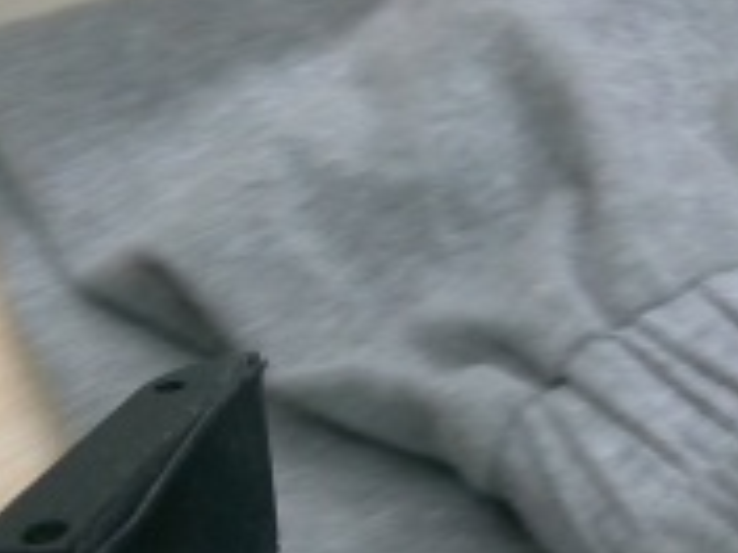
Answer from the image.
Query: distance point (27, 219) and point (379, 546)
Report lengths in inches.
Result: 3.4
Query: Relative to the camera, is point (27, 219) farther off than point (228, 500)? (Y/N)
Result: Y
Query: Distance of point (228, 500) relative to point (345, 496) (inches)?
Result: 1.3
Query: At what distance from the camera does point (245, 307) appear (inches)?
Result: 4.6
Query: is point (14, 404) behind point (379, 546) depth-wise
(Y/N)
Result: Y
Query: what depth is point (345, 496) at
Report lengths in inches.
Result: 4.6
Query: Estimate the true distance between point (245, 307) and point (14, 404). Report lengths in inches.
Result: 2.0
